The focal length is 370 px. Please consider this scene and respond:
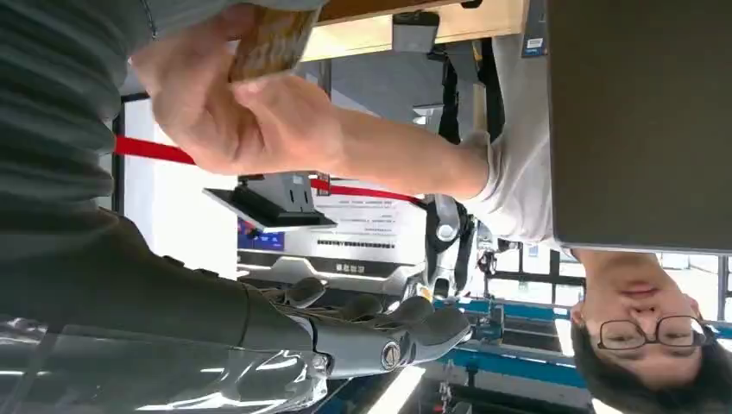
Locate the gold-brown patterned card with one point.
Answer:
(271, 39)

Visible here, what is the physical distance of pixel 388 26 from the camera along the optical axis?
423 mm

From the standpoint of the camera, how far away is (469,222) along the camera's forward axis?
2014mm

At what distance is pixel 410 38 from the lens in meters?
0.416

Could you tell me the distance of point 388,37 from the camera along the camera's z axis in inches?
17.90
